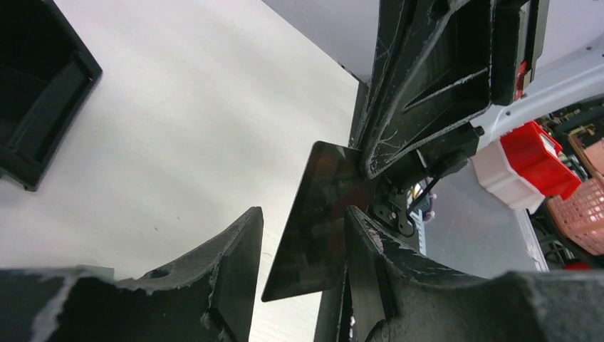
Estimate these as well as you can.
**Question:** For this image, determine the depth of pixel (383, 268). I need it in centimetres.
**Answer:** Roughly 7.5 centimeters

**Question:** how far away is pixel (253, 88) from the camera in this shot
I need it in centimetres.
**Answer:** Roughly 41.9 centimeters

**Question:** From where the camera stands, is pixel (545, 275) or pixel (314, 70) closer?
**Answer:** Pixel (545, 275)

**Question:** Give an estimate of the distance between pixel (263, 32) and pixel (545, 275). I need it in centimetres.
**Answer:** Roughly 54.1 centimeters

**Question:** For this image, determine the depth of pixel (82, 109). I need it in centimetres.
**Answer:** Roughly 26.5 centimeters

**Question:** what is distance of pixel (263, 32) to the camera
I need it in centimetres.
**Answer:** Roughly 50.7 centimeters

